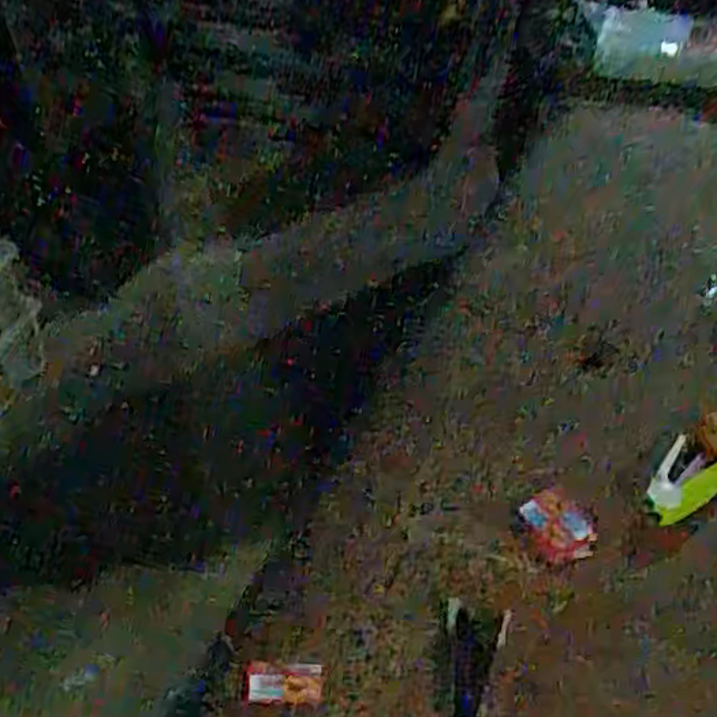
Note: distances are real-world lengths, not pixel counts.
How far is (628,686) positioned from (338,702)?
174 mm

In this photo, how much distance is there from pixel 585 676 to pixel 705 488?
14.1cm

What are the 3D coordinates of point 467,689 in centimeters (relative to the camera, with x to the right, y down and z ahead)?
(6.7, 20.3, 52.1)

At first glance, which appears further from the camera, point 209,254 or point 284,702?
point 284,702

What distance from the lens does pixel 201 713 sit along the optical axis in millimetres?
517

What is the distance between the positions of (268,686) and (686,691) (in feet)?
0.81

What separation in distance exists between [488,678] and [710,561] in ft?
0.49

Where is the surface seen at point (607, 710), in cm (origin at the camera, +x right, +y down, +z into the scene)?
(14.6, 20.7, 50.0)

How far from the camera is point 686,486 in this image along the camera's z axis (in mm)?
466

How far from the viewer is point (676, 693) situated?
0.49 metres

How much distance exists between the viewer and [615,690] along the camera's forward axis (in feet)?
1.64

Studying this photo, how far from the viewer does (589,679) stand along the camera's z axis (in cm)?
51.0

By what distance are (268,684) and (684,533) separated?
10.48 inches

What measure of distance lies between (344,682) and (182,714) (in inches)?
3.99

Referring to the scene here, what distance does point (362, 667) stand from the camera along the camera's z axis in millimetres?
535

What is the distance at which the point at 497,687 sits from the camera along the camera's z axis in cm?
51.9

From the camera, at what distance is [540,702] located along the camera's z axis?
0.51 meters

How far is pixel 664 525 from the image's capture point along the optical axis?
1.594 ft

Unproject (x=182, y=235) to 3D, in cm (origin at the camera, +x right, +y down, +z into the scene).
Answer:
(-5.4, -3.8, 26.5)

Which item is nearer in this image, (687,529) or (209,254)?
(209,254)

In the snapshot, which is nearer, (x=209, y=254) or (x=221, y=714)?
(x=209, y=254)
